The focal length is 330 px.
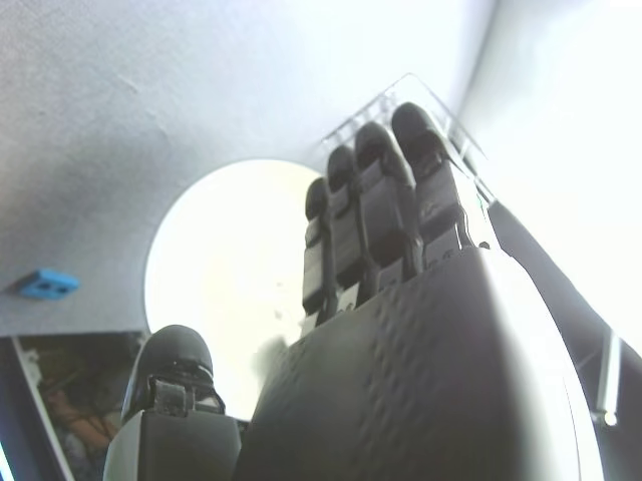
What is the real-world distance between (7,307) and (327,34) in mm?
358

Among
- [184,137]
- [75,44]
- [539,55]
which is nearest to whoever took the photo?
[75,44]

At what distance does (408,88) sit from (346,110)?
0.089m

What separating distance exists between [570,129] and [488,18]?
0.165 metres

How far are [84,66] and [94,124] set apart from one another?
0.129 ft

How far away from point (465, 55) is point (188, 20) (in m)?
0.335

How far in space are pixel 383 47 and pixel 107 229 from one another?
0.965ft

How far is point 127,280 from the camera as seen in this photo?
36.8cm

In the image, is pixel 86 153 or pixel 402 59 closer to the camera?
pixel 86 153

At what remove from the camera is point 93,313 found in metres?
0.380

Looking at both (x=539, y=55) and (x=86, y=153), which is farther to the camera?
(x=539, y=55)

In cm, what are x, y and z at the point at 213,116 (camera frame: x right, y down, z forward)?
(-9.9, -10.6, 25.1)

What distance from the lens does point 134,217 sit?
0.292m

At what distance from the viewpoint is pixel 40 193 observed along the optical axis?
21.7 cm

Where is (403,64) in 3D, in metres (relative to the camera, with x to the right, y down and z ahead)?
(0.062, -0.197, 0.340)

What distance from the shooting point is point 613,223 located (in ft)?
1.440

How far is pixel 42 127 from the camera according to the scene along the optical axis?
0.601 feet

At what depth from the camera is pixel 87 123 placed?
7.78 inches

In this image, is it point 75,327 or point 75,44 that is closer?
point 75,44

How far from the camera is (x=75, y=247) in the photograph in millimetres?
277

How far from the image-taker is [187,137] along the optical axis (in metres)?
0.252

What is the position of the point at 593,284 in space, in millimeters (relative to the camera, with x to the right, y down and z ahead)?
(417, 47, 548)

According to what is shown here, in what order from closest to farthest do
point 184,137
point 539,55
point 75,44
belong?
point 75,44
point 184,137
point 539,55
